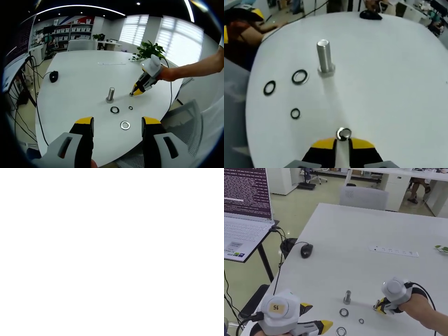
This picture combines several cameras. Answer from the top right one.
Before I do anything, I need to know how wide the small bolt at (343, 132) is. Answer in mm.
roughly 20 millimetres
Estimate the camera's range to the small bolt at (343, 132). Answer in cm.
Somewhere near 13.2 centimetres.
